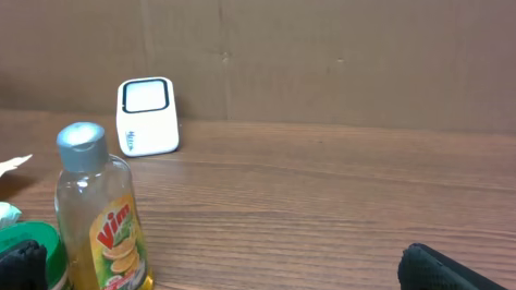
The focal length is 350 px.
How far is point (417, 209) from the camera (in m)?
0.40
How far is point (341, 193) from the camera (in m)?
0.43
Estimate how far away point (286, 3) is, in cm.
54.5
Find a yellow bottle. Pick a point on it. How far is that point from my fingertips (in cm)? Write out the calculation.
Where the fingertips would meet: pixel (231, 260), depth ≈ 9.5 cm
Yellow bottle: pixel (110, 269), depth ≈ 26.4 cm
Forward = object depth - fingertip depth = 26.4 - 9.5 = 16.9 cm
Right of the fingertips ≈ -9.1 cm
Down from the fingertips ≈ 7.0 cm
Distance = sqrt(forward^2 + right^2 + down^2) = sqrt(16.9^2 + (-9.1)^2 + 7.0^2) = 20.4 cm
